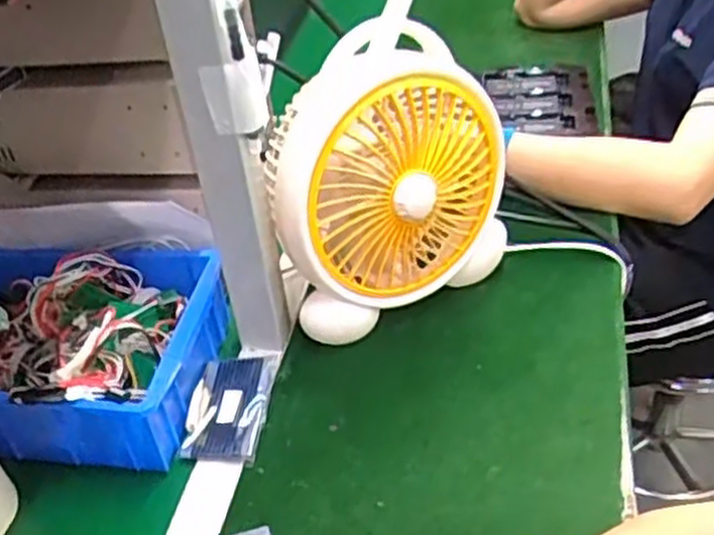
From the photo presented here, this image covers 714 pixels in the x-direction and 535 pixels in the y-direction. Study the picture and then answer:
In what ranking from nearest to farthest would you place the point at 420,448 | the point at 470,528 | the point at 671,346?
the point at 470,528, the point at 420,448, the point at 671,346

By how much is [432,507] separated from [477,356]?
0.165m

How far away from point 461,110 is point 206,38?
23.0cm

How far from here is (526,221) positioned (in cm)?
82.8

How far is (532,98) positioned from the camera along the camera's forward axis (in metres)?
1.066

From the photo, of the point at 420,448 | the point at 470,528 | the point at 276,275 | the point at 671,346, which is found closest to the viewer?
the point at 470,528

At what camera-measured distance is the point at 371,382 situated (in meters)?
0.681

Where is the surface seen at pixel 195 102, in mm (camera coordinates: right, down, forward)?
(-120, -118, 605)

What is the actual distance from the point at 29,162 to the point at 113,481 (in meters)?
0.346

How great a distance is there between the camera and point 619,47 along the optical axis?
1286 mm

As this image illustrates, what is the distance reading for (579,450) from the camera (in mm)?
609

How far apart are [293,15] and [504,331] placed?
53.4 cm

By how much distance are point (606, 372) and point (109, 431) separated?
1.362 ft

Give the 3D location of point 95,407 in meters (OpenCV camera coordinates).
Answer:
(-0.199, 0.107, 0.585)

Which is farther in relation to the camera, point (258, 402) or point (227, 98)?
point (258, 402)

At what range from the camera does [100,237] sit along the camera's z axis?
78.5cm

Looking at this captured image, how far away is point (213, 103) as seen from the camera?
597 mm

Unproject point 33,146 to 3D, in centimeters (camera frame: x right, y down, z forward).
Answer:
(-32.5, -11.7, 80.8)

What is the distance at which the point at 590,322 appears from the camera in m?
0.721

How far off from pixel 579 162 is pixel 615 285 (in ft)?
0.499

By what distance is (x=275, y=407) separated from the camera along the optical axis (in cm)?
67.7

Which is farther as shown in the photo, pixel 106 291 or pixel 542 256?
pixel 542 256

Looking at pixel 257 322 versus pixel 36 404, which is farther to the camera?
pixel 257 322
